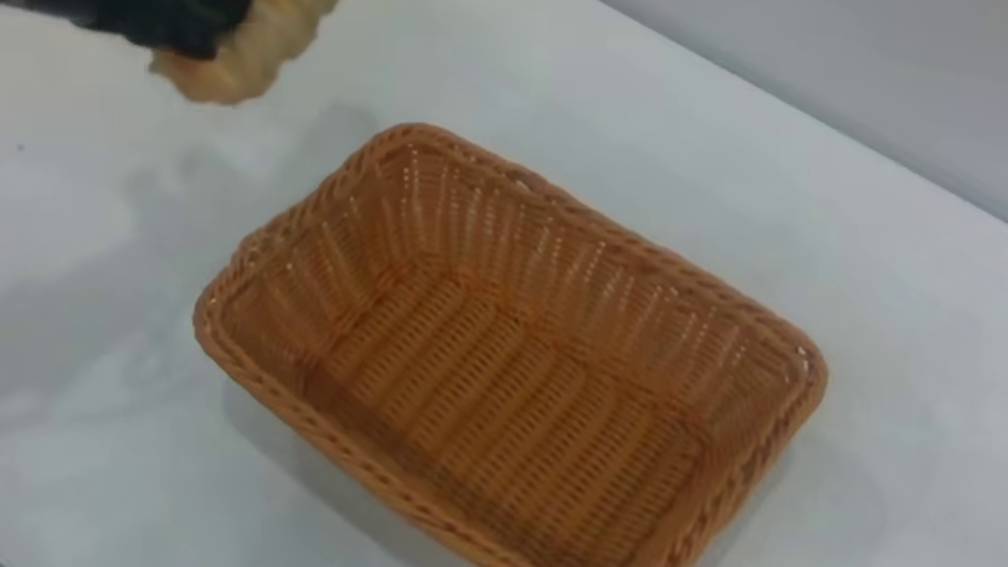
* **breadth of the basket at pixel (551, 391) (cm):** 28.8
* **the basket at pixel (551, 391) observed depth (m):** 0.639
